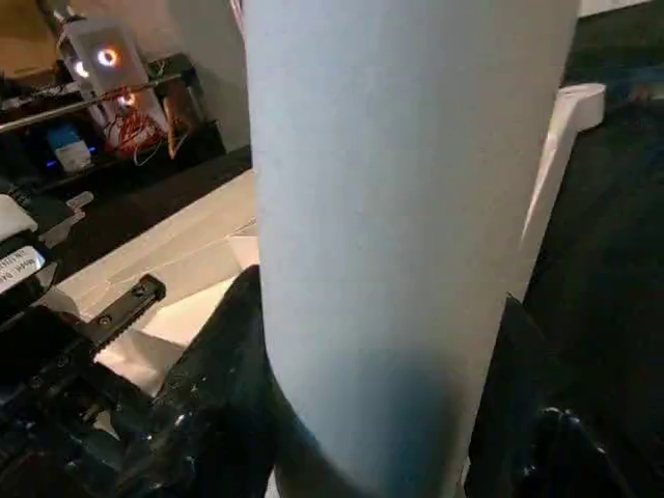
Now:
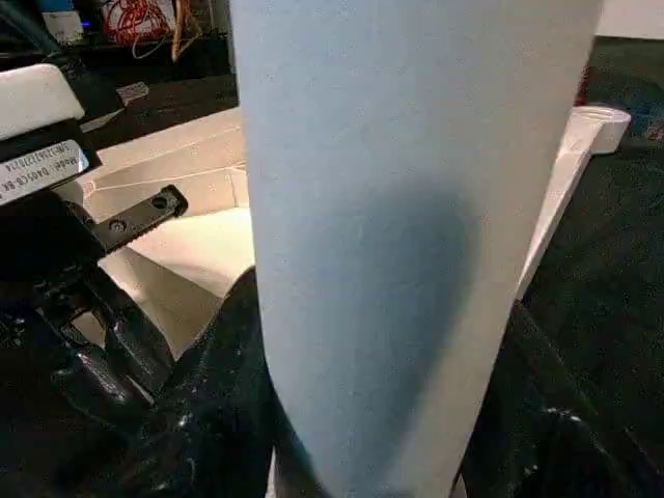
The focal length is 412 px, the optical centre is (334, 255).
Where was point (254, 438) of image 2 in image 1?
on the gripper
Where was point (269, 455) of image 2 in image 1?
on the gripper
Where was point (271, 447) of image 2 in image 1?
on the gripper
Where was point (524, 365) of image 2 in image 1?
on the gripper
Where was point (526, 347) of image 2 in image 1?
on the gripper
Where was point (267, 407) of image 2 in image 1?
on the gripper
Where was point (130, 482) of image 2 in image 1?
on the gripper
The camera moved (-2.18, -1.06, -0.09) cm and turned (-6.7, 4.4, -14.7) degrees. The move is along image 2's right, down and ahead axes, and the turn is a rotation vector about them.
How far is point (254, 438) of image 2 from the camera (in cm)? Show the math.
Match in image 1: it moves with the camera, so can't triangulate
Depth: about 6.6 cm
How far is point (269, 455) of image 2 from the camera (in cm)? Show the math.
Match in image 1: it moves with the camera, so can't triangulate
Depth: about 7.4 cm
